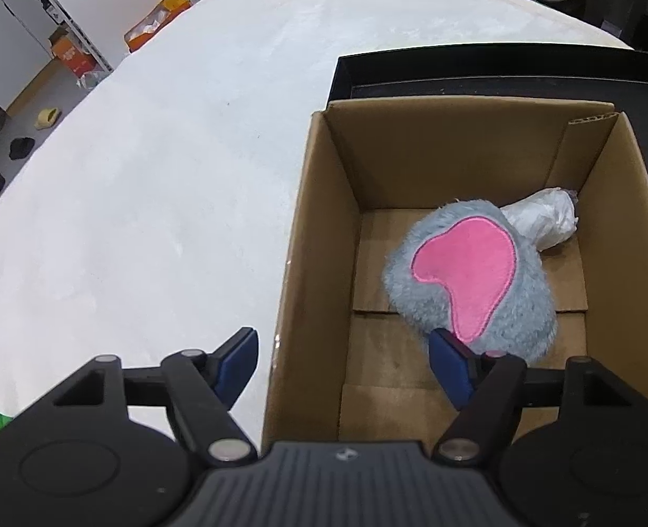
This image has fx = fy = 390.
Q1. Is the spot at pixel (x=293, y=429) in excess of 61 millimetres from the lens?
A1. Yep.

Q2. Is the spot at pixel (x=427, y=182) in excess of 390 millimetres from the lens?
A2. Nope.

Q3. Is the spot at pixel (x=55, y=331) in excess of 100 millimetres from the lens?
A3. Yep.

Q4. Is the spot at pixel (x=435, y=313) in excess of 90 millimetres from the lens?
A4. Yep.

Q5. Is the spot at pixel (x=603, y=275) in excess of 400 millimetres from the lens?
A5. Nope.

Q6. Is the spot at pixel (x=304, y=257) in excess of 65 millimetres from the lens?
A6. Yep.

